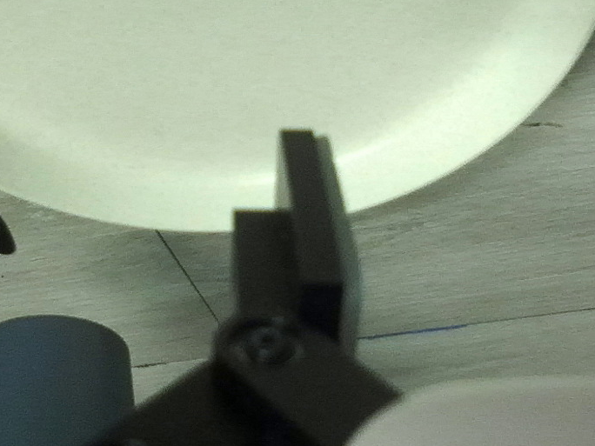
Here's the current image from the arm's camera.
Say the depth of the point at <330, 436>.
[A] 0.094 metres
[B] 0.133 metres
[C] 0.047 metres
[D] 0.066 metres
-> A
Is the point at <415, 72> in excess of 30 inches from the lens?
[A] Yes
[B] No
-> B
